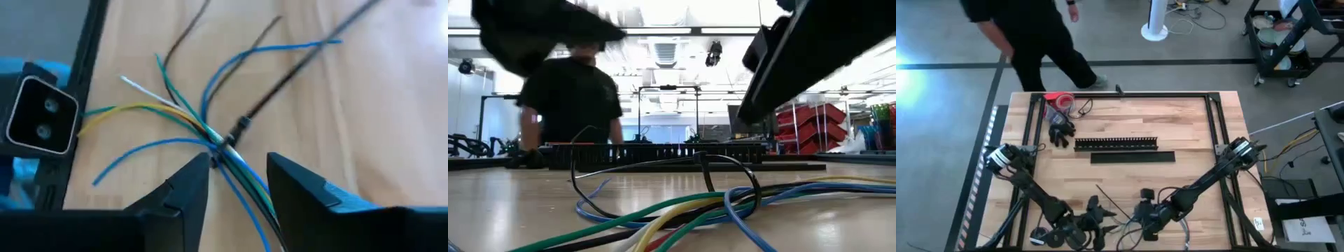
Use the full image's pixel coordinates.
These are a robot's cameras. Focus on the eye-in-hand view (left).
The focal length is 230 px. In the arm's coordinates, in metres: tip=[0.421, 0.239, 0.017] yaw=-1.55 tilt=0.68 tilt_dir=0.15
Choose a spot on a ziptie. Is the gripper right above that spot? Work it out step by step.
Ziptie: at (240, 127)
Where the gripper would land: (245, 174)
Gap right in the image ~ -0.002 m
Gap up in the image ~ 0.034 m
Image right, in the arm's axes = (cos(yaw), sin(yaw)) = (cos(-1.55), sin(-1.55)) = (0.021, -1.000)
Image up, in the arm's axes = (-sin(yaw), cos(yaw)) = (1.000, 0.021)
Move = gap right * image right + gap up * image up = -0.002 * (0.021, -1.000) + 0.034 * (1.000, 0.021) = (0.034, 0.003) m
Goal = tip + move = (0.421, 0.239) + (0.034, 0.003) = (0.455, 0.242) m
Distance to move = sqrt(0.034**2 + 0.003**2) = 0.034 m
Lined up (within 0.02 m)? 0.034 >= 0.02, so no
